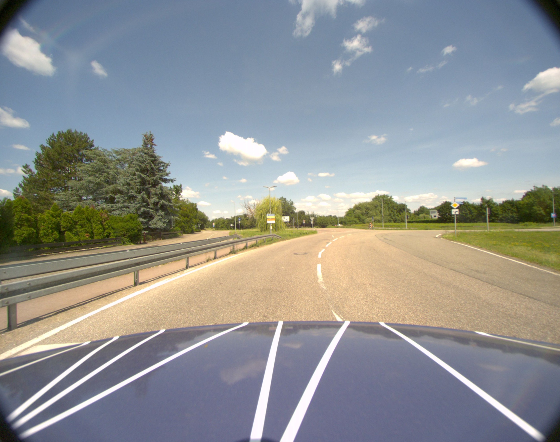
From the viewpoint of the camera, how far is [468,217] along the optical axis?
3068 inches

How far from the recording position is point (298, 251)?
40.4 ft

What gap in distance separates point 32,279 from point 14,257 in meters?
8.78

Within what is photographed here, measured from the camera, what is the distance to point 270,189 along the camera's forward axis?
74.5 feet

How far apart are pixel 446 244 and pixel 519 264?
21.0 ft

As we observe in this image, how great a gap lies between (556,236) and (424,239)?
13587 millimetres

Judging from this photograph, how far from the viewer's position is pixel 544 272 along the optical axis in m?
6.25

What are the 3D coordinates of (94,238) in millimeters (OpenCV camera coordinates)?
(-12968, 1068, 13643)

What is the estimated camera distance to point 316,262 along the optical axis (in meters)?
8.44

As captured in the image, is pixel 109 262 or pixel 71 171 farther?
pixel 71 171

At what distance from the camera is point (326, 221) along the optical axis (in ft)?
226

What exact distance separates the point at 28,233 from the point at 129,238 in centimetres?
611

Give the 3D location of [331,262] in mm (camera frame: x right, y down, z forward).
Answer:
(2094, 1661, 8204)

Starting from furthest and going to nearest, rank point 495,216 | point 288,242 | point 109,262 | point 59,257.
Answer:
1. point 495,216
2. point 288,242
3. point 59,257
4. point 109,262

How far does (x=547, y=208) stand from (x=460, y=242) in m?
58.4

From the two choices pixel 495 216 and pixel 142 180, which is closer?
pixel 142 180

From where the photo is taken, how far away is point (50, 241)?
10.9 metres

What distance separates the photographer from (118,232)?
15355mm

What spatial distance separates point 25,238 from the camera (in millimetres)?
9976

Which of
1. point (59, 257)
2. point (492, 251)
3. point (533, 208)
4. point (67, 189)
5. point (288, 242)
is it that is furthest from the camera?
point (533, 208)

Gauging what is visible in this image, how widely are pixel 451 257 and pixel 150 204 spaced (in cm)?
2929

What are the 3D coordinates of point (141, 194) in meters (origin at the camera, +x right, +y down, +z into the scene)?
(-17.79, -3.70, 25.06)

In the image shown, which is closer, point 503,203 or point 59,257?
point 59,257
